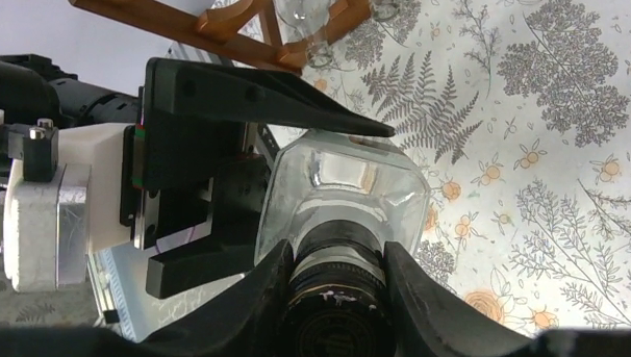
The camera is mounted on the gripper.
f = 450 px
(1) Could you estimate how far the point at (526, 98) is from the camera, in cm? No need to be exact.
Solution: 39 centimeters
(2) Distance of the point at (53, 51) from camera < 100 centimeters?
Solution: yes
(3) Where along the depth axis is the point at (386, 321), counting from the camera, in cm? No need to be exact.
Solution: 10 centimeters
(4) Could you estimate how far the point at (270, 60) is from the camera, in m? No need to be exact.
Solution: 0.55 meters
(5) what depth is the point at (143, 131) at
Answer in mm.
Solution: 203 millimeters
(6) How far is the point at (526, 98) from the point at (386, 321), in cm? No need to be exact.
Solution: 35 centimeters
